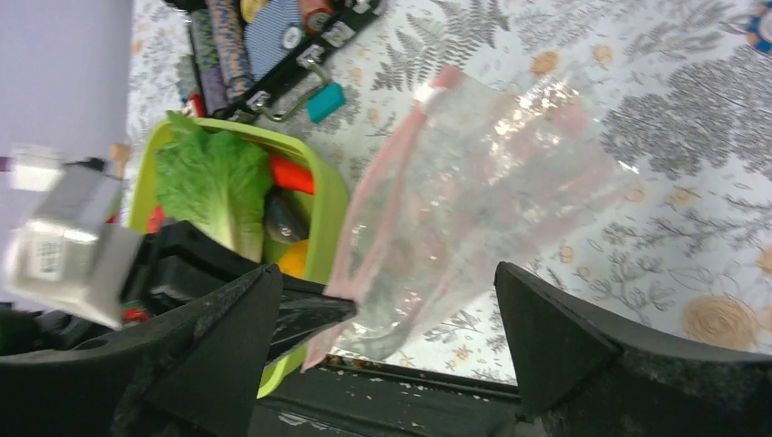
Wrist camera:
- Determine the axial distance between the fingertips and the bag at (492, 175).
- 18.5 centimetres.
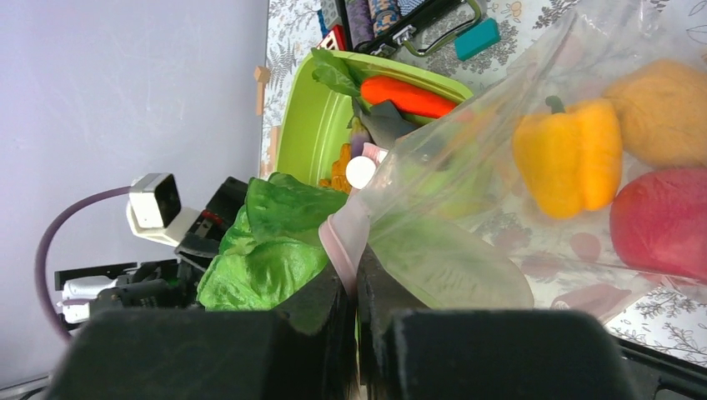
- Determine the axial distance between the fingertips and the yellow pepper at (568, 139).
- 13.9 centimetres.
